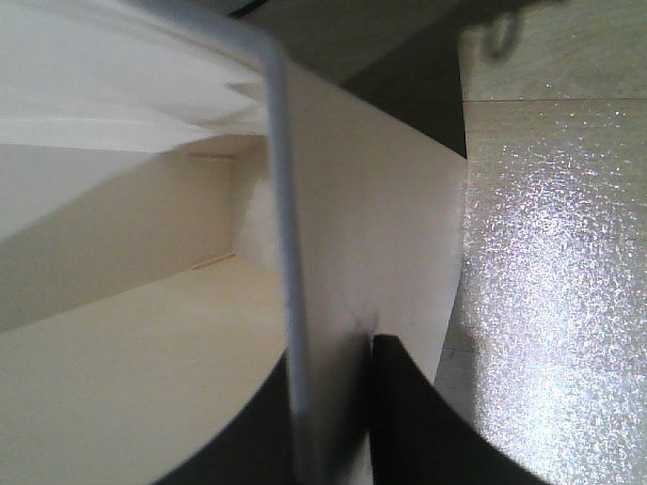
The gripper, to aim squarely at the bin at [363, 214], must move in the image up.
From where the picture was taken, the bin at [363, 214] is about 12 cm away.
